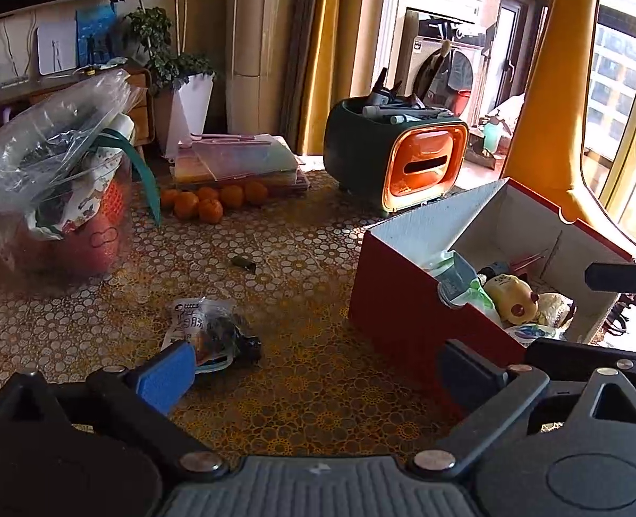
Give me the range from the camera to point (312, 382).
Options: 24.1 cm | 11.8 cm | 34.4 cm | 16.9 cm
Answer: 34.4 cm
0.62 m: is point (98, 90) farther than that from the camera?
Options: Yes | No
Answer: No
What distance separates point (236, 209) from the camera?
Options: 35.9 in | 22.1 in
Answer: 22.1 in
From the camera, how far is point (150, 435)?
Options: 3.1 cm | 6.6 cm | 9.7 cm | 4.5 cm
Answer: 6.6 cm
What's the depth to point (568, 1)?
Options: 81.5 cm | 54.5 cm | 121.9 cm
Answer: 54.5 cm
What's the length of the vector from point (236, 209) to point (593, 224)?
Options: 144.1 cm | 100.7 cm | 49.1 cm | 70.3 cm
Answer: 70.3 cm
